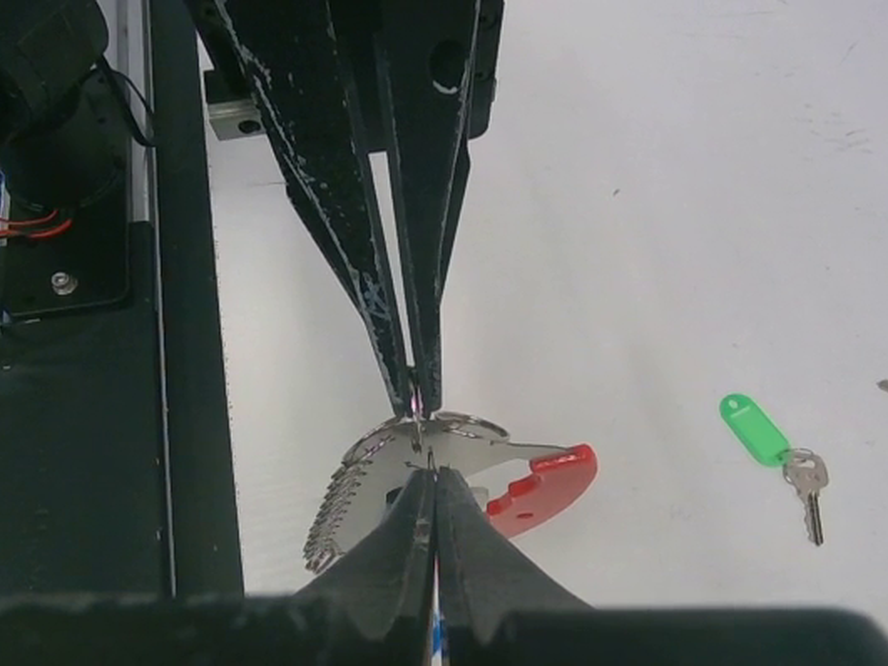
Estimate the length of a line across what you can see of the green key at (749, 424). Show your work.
Physical size ~ 4.9 cm
Edge pixels: (725, 396), (784, 463)
Size in pixels = sqrt((784 - 725)**2 + (463 - 396)**2) = 89 px
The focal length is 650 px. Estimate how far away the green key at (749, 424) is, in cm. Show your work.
Distance from the camera = focal length * physical size / size in pixels = 650 * 4.9 / 89 = 35.8 cm
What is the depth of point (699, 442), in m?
0.37
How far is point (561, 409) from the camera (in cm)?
37.3
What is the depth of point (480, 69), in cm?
16.6
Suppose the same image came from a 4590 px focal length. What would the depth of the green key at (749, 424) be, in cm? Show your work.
Distance from the camera = focal length * physical size / size in pixels = 4590 * 4.9 / 89 = 252.7 cm
